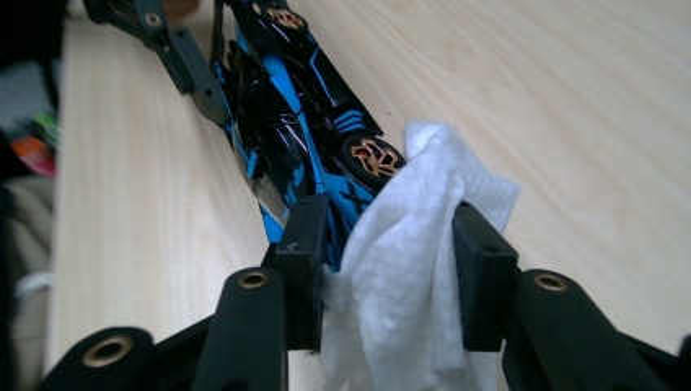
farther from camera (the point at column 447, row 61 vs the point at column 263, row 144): The point at column 447, row 61.
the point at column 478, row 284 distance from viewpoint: 2.7 inches.
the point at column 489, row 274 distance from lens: 2.7 inches.
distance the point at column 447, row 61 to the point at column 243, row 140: 5.9 inches.
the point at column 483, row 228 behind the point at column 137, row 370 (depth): 1.2 inches.
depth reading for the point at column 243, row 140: 5.8 inches.
